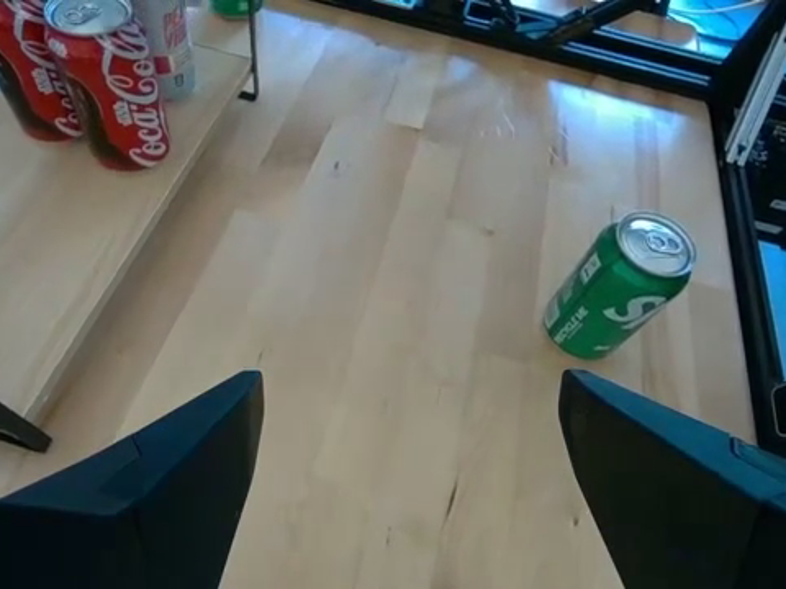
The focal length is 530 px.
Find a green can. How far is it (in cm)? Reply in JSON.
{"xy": [631, 275], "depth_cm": 34.6}
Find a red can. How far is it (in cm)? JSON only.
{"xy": [95, 31], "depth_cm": 34.1}
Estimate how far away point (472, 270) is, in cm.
47.8
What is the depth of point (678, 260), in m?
0.34
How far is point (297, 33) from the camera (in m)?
0.65
